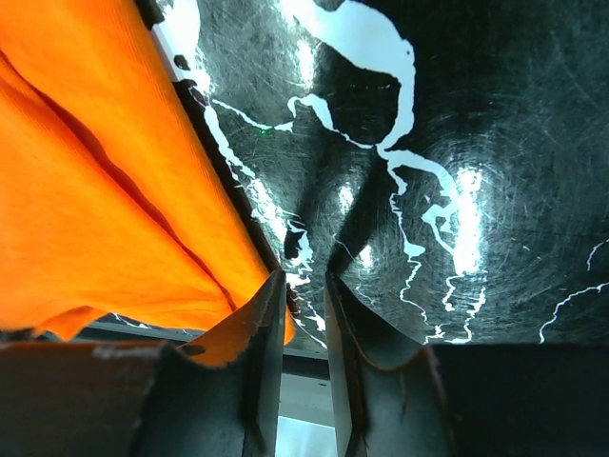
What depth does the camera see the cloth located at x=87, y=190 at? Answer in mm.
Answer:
127 mm
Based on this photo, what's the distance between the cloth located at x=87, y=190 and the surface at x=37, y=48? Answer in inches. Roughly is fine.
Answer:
2 in
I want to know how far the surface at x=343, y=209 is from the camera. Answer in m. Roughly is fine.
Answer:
0.12 m
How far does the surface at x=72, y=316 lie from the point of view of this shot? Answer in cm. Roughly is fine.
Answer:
23 cm
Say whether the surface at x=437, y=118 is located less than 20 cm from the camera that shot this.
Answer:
yes
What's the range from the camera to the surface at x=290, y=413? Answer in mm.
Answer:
340 mm
